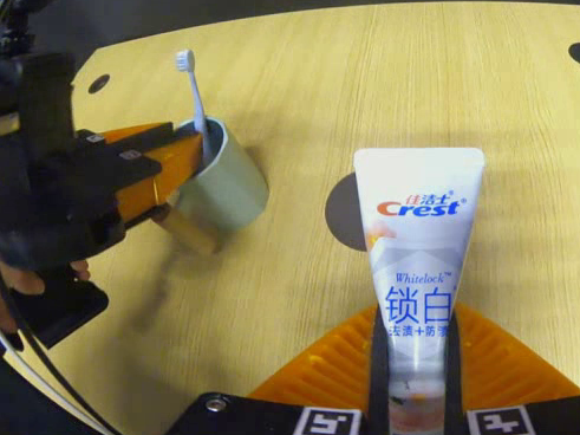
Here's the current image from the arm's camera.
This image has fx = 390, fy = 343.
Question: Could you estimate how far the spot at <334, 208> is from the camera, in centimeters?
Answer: 34.6 centimeters

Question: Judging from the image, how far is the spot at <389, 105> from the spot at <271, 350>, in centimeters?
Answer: 29.8 centimeters

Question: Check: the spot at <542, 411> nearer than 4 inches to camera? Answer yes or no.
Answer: yes

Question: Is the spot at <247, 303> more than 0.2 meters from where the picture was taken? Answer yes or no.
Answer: yes

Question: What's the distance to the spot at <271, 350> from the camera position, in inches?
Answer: 12.2 inches

